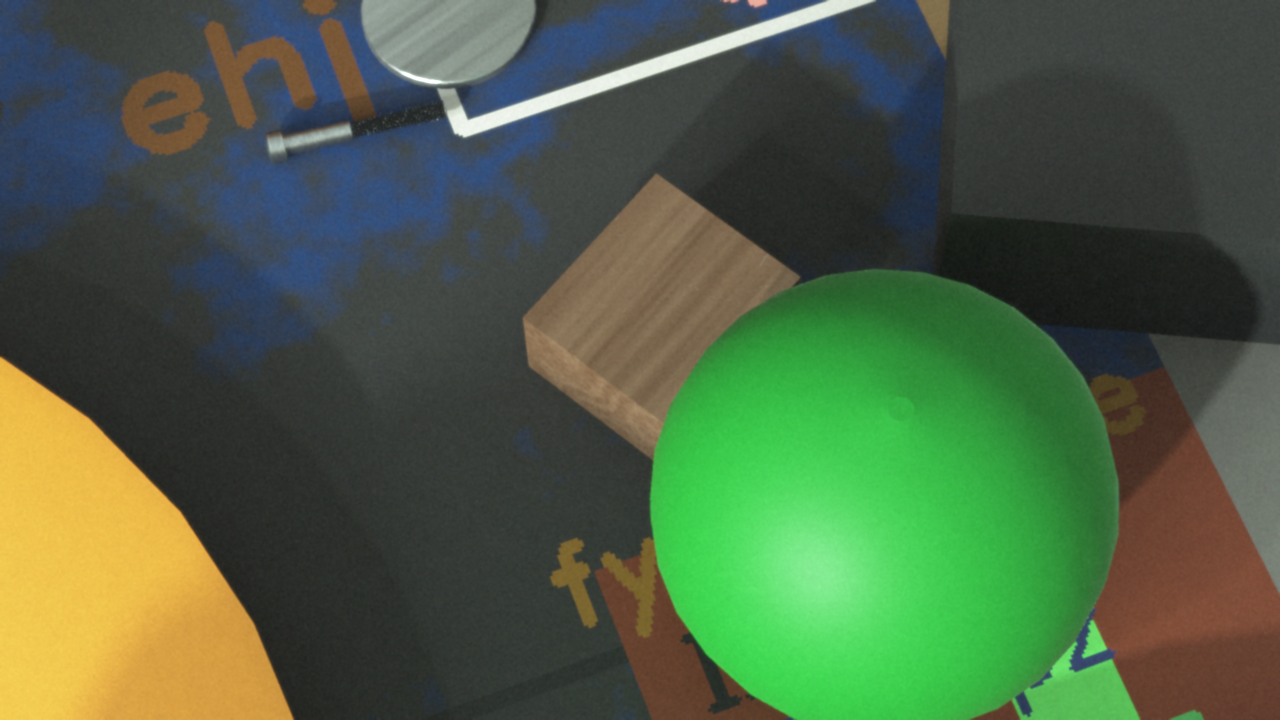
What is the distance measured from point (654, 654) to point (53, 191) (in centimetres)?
10.9

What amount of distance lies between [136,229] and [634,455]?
7.8cm

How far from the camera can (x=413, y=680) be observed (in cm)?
33.9

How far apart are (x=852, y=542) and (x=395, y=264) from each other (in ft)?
0.326

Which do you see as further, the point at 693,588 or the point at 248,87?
the point at 248,87

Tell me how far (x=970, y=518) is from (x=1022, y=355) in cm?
2.3

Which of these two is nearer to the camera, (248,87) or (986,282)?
(986,282)

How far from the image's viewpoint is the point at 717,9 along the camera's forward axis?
0.381 m

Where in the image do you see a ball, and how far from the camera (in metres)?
[884,500], 0.290 metres

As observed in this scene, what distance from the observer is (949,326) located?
0.985 ft

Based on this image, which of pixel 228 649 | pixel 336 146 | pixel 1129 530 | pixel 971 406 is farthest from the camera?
pixel 336 146

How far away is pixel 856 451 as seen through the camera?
291mm

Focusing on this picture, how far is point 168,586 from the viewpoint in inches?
12.93

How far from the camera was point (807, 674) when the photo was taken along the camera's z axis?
30.0 cm

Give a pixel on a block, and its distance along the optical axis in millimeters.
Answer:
[646,308], 344 millimeters

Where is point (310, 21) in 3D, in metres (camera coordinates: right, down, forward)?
(-0.048, -0.049, 0.381)

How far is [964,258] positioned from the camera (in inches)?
13.52

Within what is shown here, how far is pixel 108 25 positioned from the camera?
381 mm

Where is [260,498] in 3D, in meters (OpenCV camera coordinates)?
(-0.051, 0.019, 0.350)
